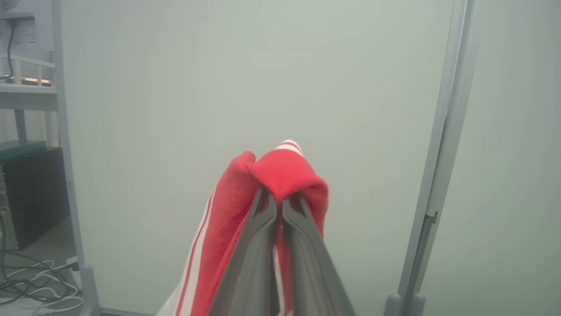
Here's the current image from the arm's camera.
Measured from the camera, pixel <101, 247> is 64.4 centimeters away.
Along the camera's viewing axis, pixel <406, 292> is 62.5 centimeters out.
The z-distance from the camera to pixel <459, 20> is 49.4 centimeters.
